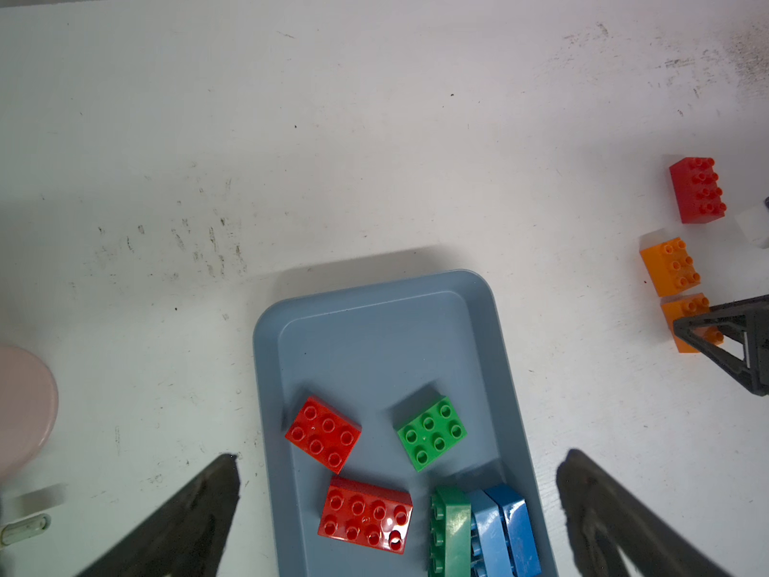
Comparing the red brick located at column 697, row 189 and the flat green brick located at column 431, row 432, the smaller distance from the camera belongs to the flat green brick.
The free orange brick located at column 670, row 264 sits three hundred fourteen millimetres from the camera.
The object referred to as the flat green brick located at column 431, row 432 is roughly forty-seven millimetres long.
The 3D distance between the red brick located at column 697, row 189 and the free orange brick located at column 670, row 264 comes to ninety-six millimetres.
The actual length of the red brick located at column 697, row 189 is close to sixty-seven millimetres.
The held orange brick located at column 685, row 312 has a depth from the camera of three hundred fifteen millimetres.
